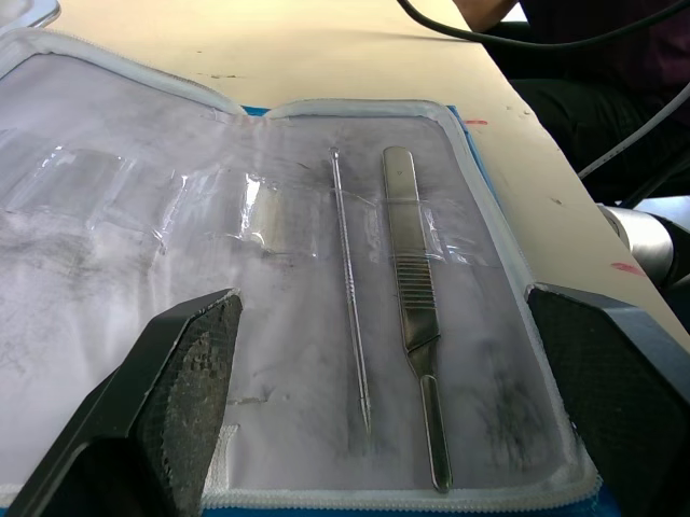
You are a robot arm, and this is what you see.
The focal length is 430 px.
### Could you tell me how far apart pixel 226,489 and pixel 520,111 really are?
0.206 m

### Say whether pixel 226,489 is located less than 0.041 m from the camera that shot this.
no

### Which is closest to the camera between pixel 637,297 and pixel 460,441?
pixel 460,441

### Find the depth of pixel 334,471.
0.081 m

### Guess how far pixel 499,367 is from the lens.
0.096 m

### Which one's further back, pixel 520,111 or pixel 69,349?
pixel 520,111

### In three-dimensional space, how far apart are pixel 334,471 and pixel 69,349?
0.065 m

